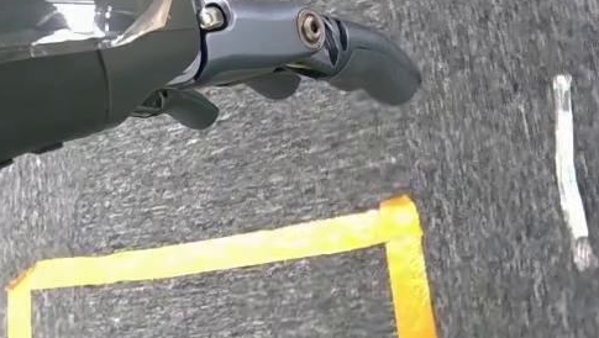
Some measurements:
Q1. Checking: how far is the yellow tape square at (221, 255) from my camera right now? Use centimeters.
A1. 58.6

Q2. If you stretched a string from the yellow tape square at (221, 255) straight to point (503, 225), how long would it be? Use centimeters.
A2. 29.7

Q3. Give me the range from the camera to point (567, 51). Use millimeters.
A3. 562

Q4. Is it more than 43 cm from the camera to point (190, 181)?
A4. yes

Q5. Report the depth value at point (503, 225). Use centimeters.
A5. 52.8

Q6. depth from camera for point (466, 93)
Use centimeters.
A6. 57.4

